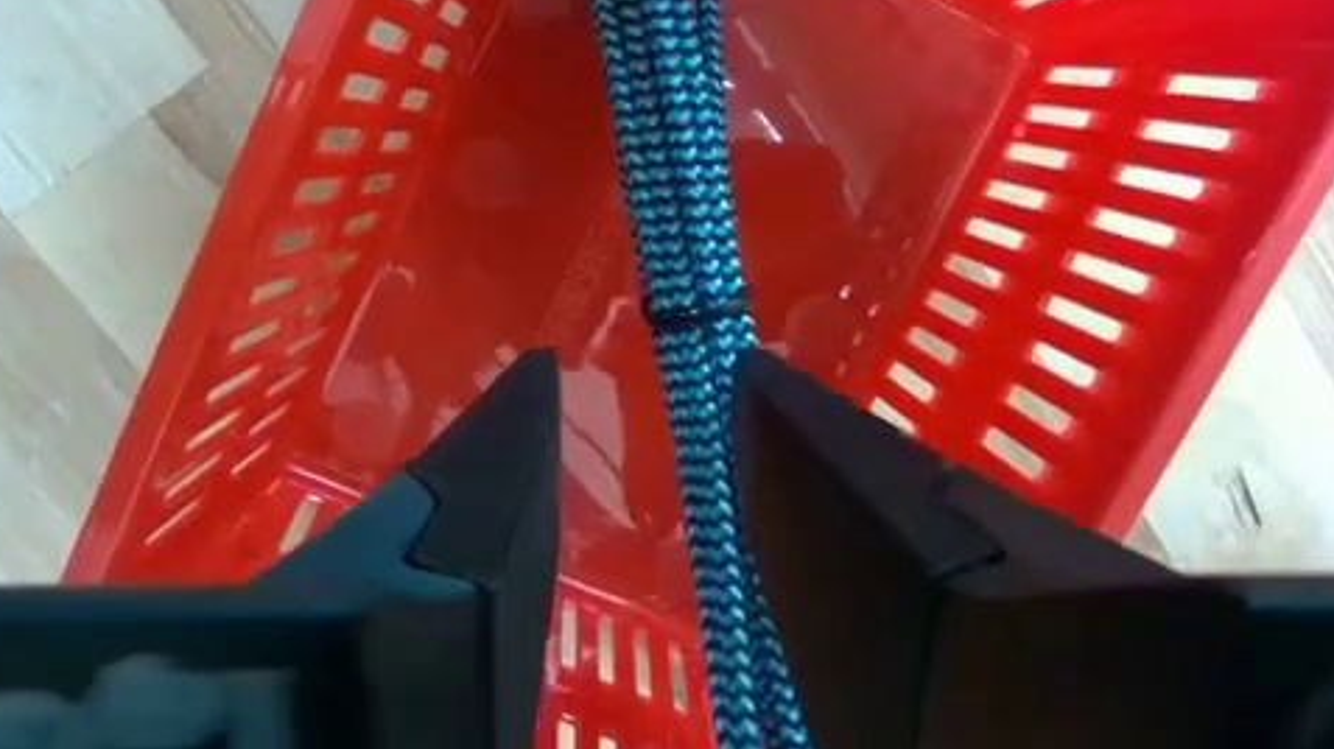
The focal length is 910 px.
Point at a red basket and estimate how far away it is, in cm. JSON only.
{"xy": [1078, 6], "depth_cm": 14.6}
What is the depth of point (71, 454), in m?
0.169
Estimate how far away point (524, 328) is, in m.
0.166
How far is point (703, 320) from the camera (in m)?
0.124
